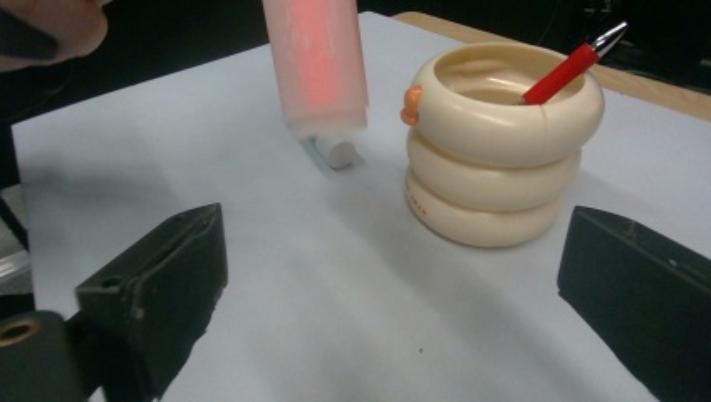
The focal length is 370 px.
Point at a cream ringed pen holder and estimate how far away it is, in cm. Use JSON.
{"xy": [492, 148], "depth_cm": 17.4}
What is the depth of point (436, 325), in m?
0.199
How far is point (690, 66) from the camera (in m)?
1.429
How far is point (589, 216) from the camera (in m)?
0.079
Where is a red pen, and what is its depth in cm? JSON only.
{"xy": [584, 57], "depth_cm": 18.2}
